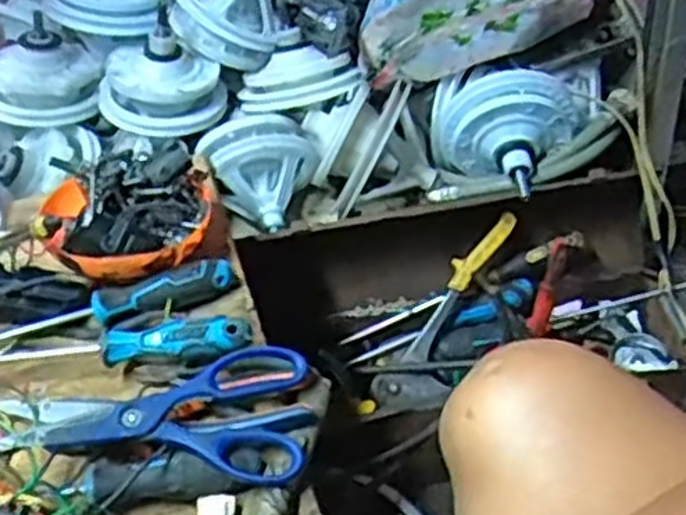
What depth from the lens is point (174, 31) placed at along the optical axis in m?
1.01

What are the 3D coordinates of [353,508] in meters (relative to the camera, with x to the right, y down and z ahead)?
(0.010, 0.240, 0.864)

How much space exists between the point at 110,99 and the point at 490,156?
0.42 metres

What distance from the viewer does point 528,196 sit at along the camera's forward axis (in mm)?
926

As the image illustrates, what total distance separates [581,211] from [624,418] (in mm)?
526

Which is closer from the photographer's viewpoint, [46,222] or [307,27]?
[46,222]

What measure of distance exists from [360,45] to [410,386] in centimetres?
37.8

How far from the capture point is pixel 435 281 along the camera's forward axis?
3.271 feet

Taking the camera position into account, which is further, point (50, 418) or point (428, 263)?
point (428, 263)

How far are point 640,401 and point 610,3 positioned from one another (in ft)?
2.01

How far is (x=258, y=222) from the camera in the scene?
1010 millimetres

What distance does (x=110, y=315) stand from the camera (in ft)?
2.33

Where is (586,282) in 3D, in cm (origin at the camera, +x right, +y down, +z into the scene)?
(27.9, 2.8, 102.3)

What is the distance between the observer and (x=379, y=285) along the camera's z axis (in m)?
1.01

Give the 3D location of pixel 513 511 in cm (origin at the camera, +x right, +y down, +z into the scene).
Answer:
(8.5, 12.6, 45.0)

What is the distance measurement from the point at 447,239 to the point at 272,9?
0.34 metres

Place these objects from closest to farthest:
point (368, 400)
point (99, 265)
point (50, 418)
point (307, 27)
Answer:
point (50, 418), point (99, 265), point (368, 400), point (307, 27)

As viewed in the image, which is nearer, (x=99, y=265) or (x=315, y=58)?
(x=99, y=265)

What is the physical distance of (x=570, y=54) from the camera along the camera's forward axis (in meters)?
0.99

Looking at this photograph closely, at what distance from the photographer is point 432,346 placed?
95.3cm

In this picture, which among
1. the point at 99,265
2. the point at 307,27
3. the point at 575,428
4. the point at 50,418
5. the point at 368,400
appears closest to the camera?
the point at 575,428

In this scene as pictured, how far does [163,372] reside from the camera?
0.66m

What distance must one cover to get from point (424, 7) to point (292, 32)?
0.525 feet
